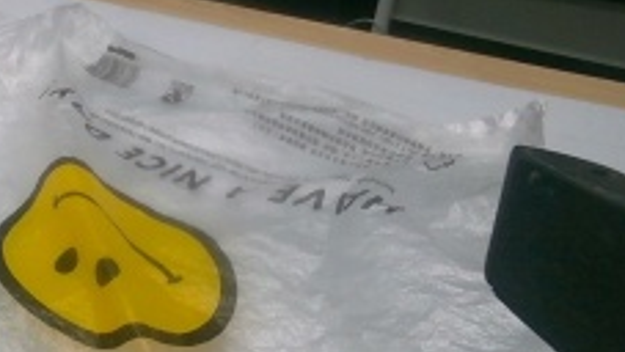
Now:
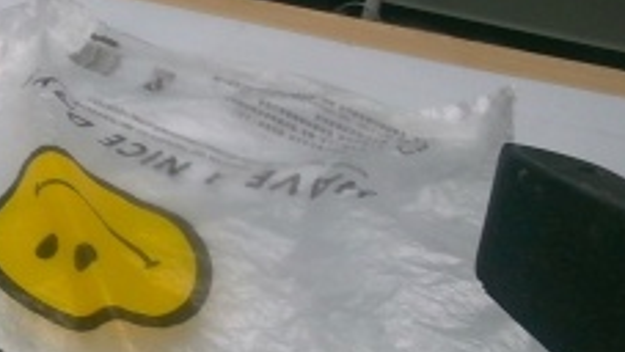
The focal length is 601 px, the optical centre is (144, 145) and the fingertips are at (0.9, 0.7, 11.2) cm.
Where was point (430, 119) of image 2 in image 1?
[456, 134]
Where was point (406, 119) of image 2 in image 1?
[431, 134]
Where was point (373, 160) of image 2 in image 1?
[399, 176]
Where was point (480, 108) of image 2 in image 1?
[507, 123]
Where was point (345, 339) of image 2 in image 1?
out of view
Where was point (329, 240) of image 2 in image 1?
[357, 257]
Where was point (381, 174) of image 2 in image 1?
[408, 190]
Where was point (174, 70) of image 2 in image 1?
[193, 82]
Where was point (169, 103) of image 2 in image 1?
[188, 115]
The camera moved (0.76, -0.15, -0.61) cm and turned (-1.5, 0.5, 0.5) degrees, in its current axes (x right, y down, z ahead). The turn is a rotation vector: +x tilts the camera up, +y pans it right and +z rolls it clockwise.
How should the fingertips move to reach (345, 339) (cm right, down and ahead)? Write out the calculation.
Same point in image 1: out of view, so can't triangulate
Depth ≈ 21.8 cm
Right of the camera = (x − centre x) × depth / focal length = (345 − 144) × 21.8 / 601 = 7.3 cm
Down from the camera = (y − centre y) × depth / focal length = (339 − 145) × 21.8 / 601 = 7.0 cm
From the fingertips = (right, down, depth) − fingertips = (7.3, 7.0, 21.8) − (0.9, 0.7, 11.2) = (6.4, 6.3, 10.6) cm
Between the fingers? no
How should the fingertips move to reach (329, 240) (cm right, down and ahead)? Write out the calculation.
Same point in image 1: (357, 257)
Lens distortion: small
With the camera's turn undone = (357, 257) rotated by (1.5, -0.5, -0.5) degrees = (351, 239)
Parallax in x = 351 − 329 = 22 px
Pixels from centre = 351 − 144 = 207 px
Depth = (focal length × move right − pixels from centre × move ahead) / parallax = (601 × 0.76 − 207 × (-0.61)) / 22 = (456.76 − (-126.27)) / 22 = 583.03 / 22 = 26.5 cm
Right of the camera = (x − centre x) × depth / focal length = (329 − 144) × 26.5 / 601 = 8.2 cm
Down from the camera = (y − centre y) × depth / focal length = (240 − 145) × 26.5 / 601 = 4.2 cm
From the fingertips = (right, down, depth) − fingertips = (8.2, 4.2, 26.5) − (0.9, 0.7, 11.2) = (7.3, 3.5, 15.3) cm
Between the fingers? no
